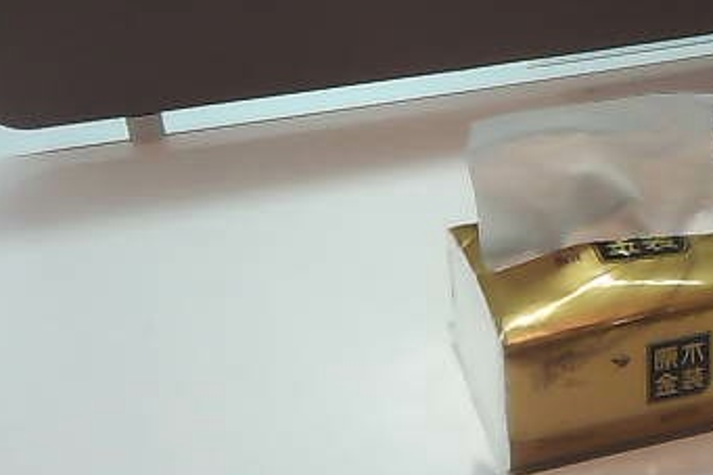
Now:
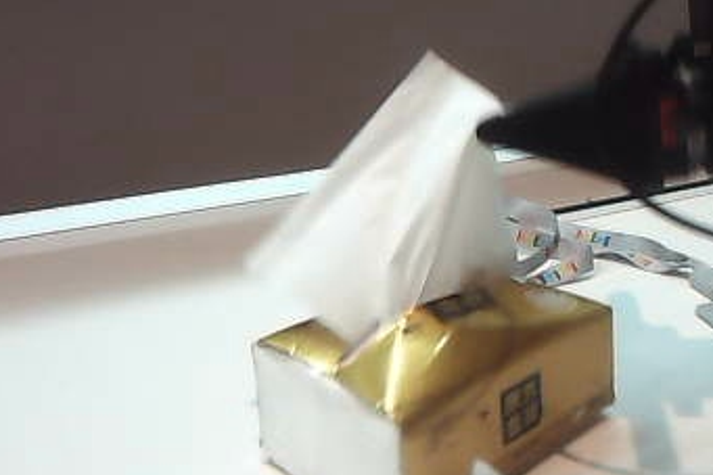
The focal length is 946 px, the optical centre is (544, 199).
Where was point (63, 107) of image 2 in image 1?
[252, 1]
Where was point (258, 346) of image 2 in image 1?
[451, 232]
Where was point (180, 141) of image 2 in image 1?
[359, 35]
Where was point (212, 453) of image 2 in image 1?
[398, 331]
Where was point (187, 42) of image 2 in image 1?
out of view
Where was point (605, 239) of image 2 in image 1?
out of view
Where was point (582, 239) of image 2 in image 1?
out of view
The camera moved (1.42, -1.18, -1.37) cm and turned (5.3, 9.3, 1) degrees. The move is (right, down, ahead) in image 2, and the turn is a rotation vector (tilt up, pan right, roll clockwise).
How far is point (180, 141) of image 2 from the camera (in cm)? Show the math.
Same point in image 1: (359, 35)
Lens distortion: small
Corrected for the turn = (359, 35) rotated by (-5.3, -9.3, -1) degrees = (194, 123)
Disparity in y = 123 - 141 = -18 px
Pixels from centre = 123 - 199 = -76 px
Depth = (focal length * move down - pixels from centre * move ahead) / disparity = (946 * (-1.18) - (-76) * (-1.37)) / (-18) = (-1116.28 - 104.12) / (-18) = -1220.4 / (-18) = 67.8 cm
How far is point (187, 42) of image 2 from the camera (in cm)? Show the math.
Same point in image 1: out of view, so can't triangulate
Depth by eye: about 66.3 cm
